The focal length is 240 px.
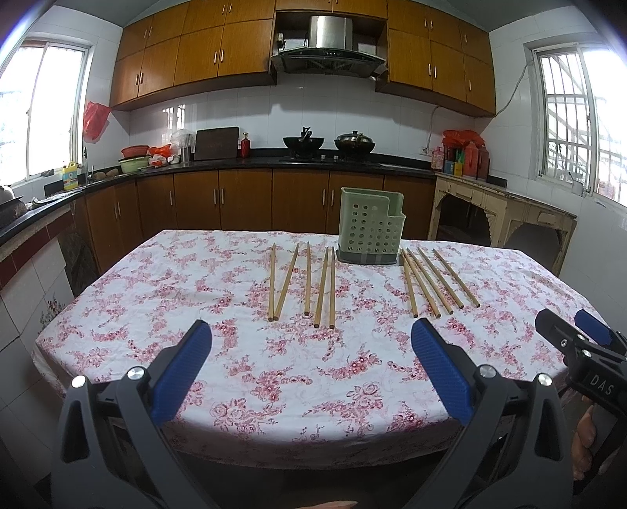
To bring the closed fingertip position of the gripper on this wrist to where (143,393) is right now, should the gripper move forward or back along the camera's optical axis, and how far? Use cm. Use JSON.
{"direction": "back", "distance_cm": 7.4}

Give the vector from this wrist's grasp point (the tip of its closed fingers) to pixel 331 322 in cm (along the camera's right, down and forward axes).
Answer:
(2.5, 5.5, 18.4)

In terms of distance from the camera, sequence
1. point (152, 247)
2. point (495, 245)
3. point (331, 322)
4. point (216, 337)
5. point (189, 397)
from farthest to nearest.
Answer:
point (495, 245) → point (152, 247) → point (331, 322) → point (216, 337) → point (189, 397)

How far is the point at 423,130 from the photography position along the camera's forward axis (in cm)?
186.6

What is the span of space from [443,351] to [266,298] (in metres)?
0.301

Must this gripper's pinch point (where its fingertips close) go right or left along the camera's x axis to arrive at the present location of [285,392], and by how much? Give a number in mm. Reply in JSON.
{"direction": "left", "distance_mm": 27}

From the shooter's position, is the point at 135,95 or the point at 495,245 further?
the point at 135,95

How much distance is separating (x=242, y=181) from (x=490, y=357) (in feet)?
5.223

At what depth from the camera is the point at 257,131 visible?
1870mm

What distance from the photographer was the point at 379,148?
194.4 cm

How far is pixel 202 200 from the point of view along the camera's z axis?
1.549m

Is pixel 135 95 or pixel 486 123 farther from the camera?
pixel 486 123

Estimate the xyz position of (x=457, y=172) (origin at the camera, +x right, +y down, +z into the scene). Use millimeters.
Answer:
(1303, -755, 1798)

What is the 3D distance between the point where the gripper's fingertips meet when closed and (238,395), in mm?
142

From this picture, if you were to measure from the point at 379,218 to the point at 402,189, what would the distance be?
1.286m

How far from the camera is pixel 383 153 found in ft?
6.439

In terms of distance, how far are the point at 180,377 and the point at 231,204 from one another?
1632 mm

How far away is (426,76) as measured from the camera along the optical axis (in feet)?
4.423

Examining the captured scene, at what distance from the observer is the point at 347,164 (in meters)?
1.536

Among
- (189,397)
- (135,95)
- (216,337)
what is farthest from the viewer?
(135,95)

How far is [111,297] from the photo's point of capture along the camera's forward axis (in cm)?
30.1

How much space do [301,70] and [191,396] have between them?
7.239 feet

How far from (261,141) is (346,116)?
781 millimetres

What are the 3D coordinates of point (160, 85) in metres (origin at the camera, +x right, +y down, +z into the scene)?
(-1.272, -1.421, 1.315)

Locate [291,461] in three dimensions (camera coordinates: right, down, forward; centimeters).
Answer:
(-2.0, 19.8, 16.8)

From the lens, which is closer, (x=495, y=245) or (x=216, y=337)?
(x=216, y=337)

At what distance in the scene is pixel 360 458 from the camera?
173 millimetres
